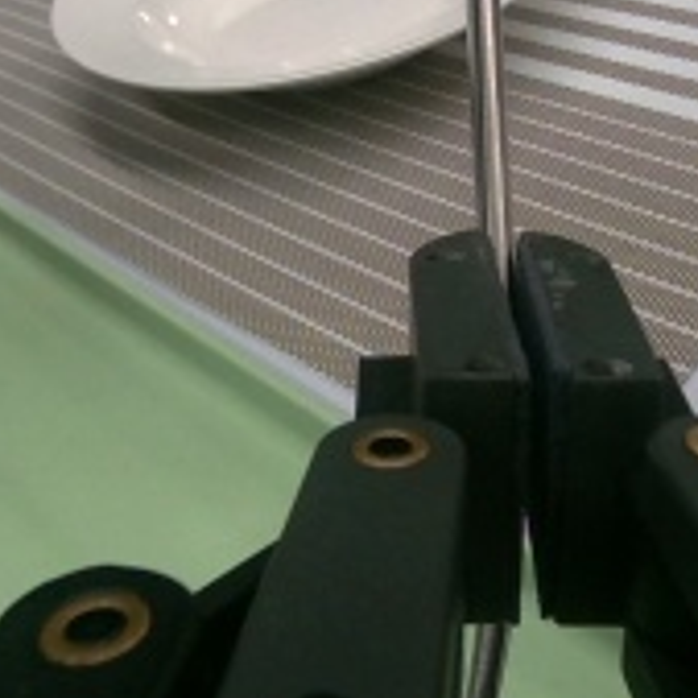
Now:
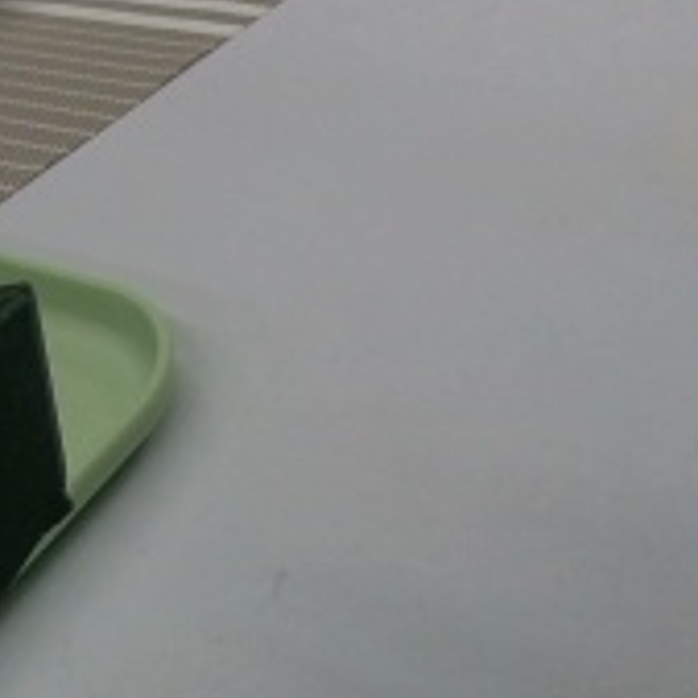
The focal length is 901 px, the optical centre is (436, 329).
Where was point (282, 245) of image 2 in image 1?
out of view
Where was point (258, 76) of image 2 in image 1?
out of view
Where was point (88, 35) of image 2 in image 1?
[652, 136]
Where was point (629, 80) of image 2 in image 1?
out of view
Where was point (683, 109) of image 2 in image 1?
out of view
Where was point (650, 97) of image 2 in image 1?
out of view
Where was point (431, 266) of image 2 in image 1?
out of view
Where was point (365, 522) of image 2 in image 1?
out of view
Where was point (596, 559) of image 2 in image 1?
out of view
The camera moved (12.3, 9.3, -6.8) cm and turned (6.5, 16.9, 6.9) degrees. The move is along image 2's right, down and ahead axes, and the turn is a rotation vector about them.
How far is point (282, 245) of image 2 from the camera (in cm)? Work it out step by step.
In image 1: out of view, so can't triangulate
Estimated depth: about 25.5 cm
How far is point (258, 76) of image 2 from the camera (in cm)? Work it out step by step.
In image 1: out of view, so can't triangulate
Estimated depth: about 34.2 cm
